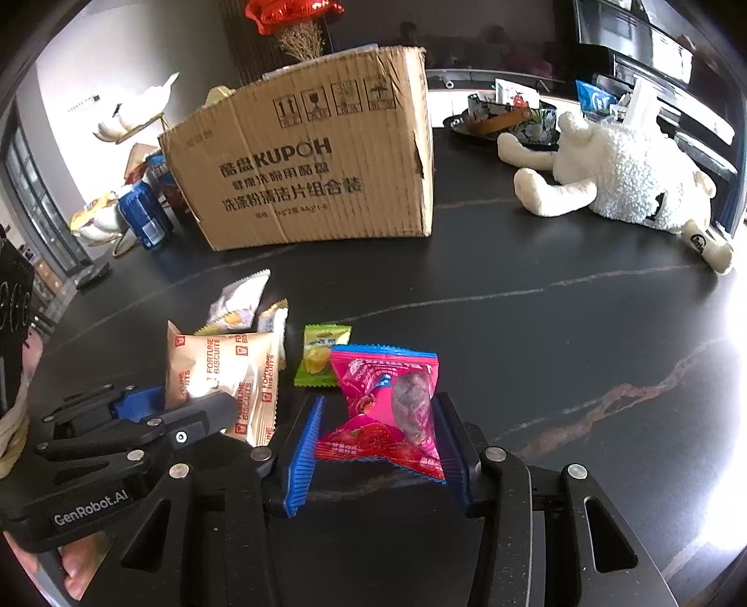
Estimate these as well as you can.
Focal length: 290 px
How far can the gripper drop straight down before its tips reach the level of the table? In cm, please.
2.4 cm.

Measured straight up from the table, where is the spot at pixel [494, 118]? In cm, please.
5.1 cm.

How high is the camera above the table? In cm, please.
14.8 cm.

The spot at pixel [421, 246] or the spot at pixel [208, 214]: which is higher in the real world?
The spot at pixel [208, 214].

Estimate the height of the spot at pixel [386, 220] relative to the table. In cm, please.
2.4 cm.

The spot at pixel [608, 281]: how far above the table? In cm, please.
0.0 cm.

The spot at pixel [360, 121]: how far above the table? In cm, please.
10.6 cm.

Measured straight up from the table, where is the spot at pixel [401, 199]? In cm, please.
4.3 cm.

